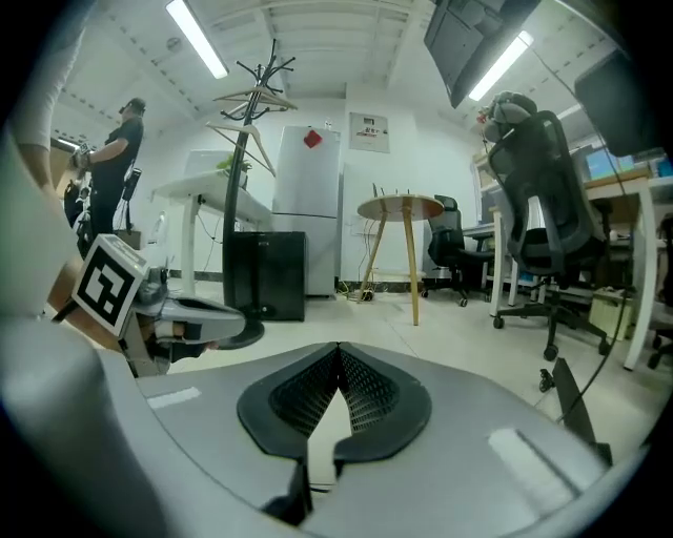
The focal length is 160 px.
**Quick check: how far is the spot at pixel (x=387, y=128) from the spot at pixel (x=273, y=288)? In m, please. A rough figure will do. Just the number.**
2.1

**Quick check: how far is the spot at pixel (x=333, y=189) from the spot at pixel (x=324, y=251)? In m, please. A rough figure will do. Just the number.**
0.5

**Quick check: how far is the spot at pixel (x=291, y=221) from the spot at pixel (x=404, y=150)? In m, please. A rough figure will do. Just the number.**
1.5

**What depth would a depth sensor at the camera report for the spot at pixel (x=333, y=189)? In m, please. A rough figure will do. Just the number.**
1.2

**What is the depth value of the spot at pixel (x=439, y=301)? In m, please. A rough figure will do. Just the number.**
1.3

**Quick one: the spot at pixel (x=273, y=288) nearer the lens than the spot at pixel (x=387, y=128)? Answer yes or no.**
Yes.

